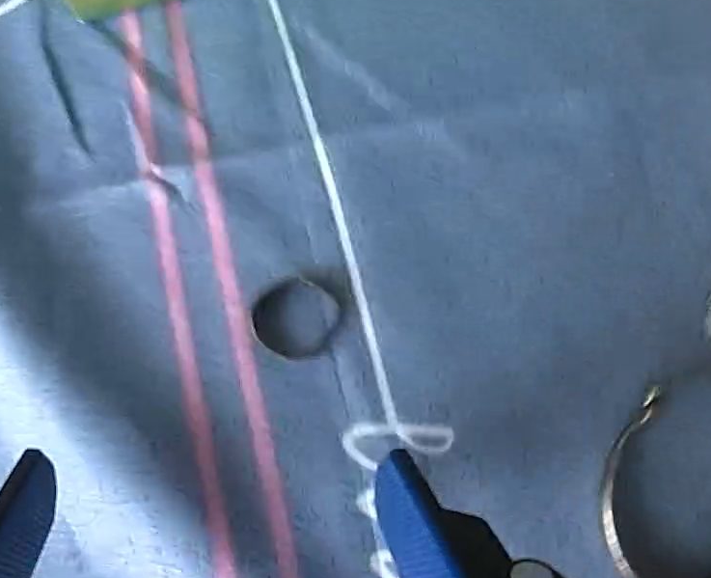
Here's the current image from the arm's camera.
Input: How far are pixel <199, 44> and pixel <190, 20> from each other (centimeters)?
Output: 1.1 centimetres
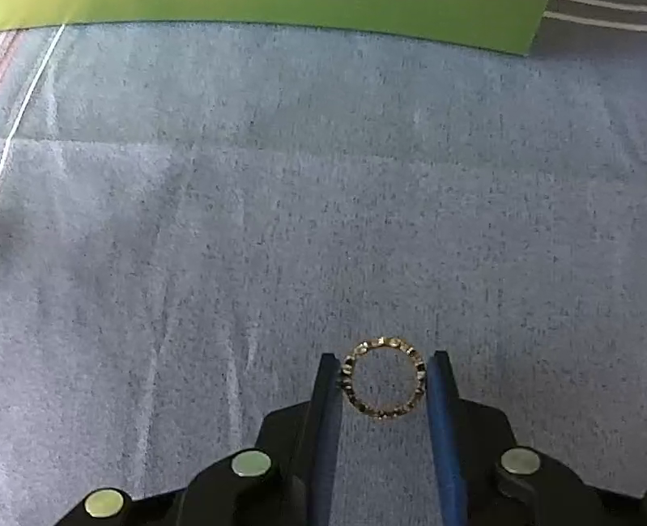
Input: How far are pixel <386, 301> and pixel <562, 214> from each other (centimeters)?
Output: 6.5 centimetres
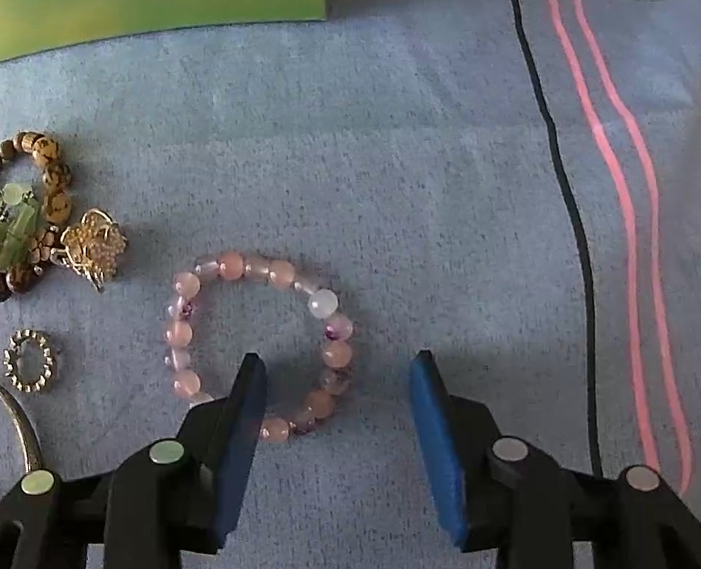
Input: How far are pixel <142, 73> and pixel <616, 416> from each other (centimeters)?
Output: 21.1 centimetres
